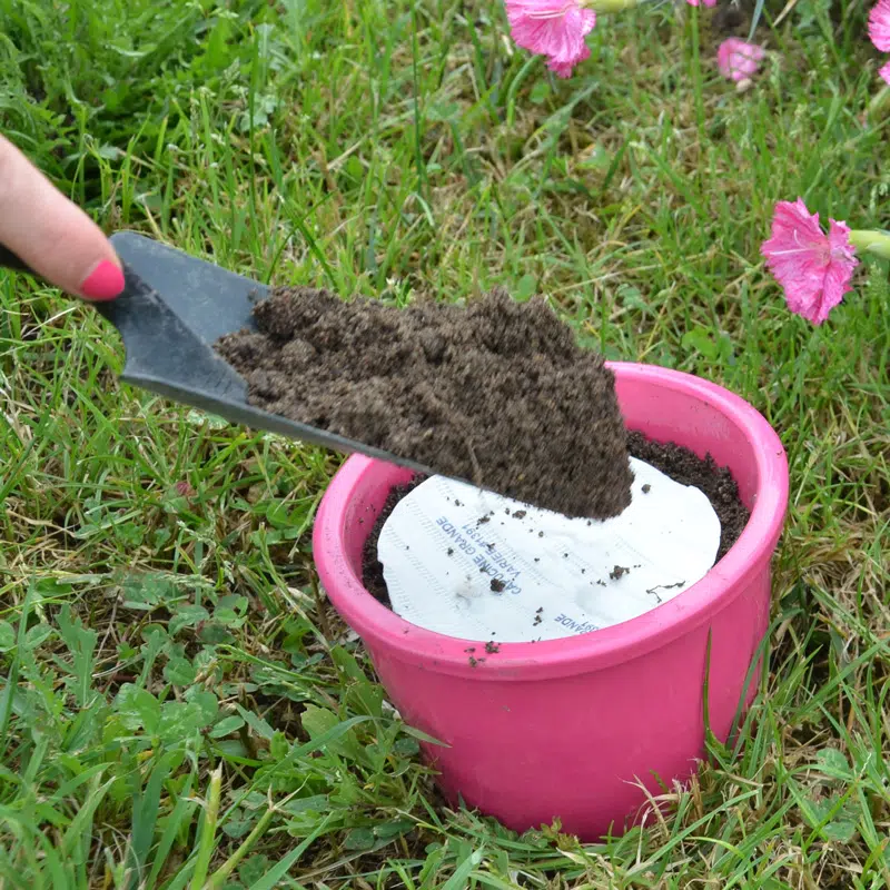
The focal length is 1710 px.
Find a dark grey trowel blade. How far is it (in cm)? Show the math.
Position in the image: (190, 332)
Endpoints: (114, 245), (431, 472)
Apparent size = √((431 - 114)² + (472 - 245)²) = 390 px
Actual size ≈ 10.1 cm
Depth = focal length · actual size / apparent size = 1710 · 10.1 / 390 = 44.3 cm
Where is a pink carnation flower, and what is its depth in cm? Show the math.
Position in the image: (809, 260)
Endpoints: (788, 201), (827, 317)
Apparent size = √((827 - 788)² + (317 - 201)²) = 122 px
Actual size ≈ 3.7 cm
Depth = focal length · actual size / apparent size = 1710 · 3.7 / 122 = 51.9 cm
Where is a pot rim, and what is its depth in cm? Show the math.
Position in the image: (580, 645)
Endpoints: (353, 625), (783, 508)
Apparent size = √((783 - 353)² + (625 - 508)²) = 446 px
Actual size ≈ 12.0 cm
Depth = focal length · actual size / apparent size = 1710 · 12.0 / 446 = 46.0 cm
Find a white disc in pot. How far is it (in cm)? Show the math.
Position in the image: (541, 557)
Endpoints: (384, 571), (718, 547)
Apparent size = √((718 - 384)² + (571 - 547)²) = 335 px
Actual size ≈ 9.9 cm
Depth = focal length · actual size / apparent size = 1710 · 9.9 / 335 = 50.5 cm
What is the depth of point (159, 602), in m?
0.534
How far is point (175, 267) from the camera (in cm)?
46.3
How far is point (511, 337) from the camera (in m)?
0.468
